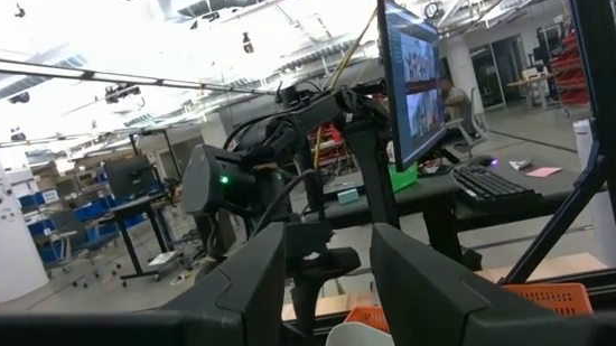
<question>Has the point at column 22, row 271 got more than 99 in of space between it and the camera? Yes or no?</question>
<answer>Yes.</answer>
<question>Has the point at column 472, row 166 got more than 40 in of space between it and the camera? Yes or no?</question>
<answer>Yes.</answer>
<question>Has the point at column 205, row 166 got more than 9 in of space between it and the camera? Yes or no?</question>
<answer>Yes.</answer>
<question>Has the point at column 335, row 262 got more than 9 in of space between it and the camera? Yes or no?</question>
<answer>Yes.</answer>
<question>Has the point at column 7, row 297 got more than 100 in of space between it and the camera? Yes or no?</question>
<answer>Yes.</answer>
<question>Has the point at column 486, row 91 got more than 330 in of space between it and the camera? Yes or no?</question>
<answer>No.</answer>
